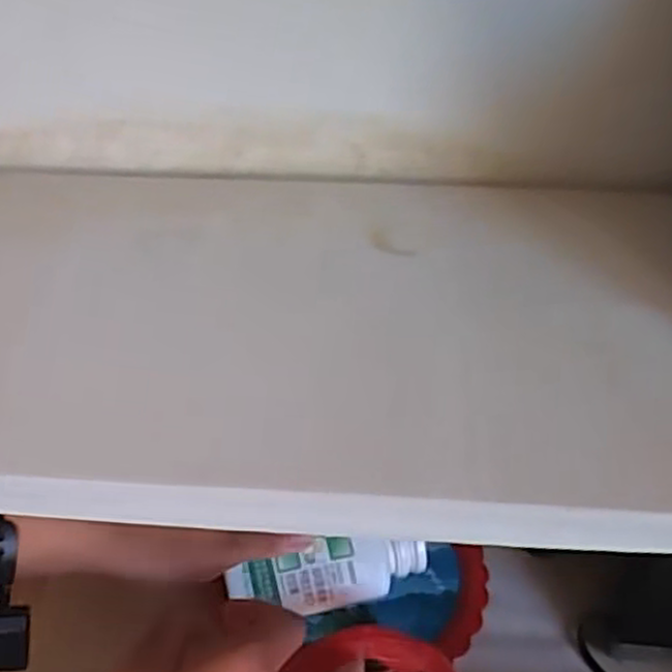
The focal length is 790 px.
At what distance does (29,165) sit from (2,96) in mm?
47

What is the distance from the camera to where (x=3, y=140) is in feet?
1.327

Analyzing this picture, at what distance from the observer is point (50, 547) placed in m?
0.358

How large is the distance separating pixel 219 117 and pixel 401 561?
26.3cm

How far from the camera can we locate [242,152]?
40.6 cm

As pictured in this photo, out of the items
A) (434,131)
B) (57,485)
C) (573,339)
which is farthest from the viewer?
(434,131)

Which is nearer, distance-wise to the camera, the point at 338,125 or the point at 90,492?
the point at 90,492

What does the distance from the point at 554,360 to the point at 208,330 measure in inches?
5.54

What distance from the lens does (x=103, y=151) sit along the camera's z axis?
1.361ft

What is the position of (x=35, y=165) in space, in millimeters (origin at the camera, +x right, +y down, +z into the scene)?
(-158, -89, 419)

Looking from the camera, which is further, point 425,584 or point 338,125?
point 425,584

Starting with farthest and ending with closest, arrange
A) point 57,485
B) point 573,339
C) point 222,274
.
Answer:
1. point 222,274
2. point 573,339
3. point 57,485

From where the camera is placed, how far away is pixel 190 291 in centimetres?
35.5

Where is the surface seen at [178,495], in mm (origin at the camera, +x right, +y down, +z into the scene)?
(-54, 54, 263)

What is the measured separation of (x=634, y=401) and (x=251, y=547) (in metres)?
0.209

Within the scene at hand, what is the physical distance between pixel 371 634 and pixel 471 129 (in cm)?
25.6

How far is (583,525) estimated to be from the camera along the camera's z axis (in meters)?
0.260

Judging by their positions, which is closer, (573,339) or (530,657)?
(573,339)

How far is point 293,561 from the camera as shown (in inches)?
17.29

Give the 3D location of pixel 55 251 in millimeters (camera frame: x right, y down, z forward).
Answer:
(-130, -39, 365)

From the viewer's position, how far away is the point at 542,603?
0.491m

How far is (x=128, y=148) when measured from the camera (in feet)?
1.355

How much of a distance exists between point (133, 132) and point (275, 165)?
73 millimetres
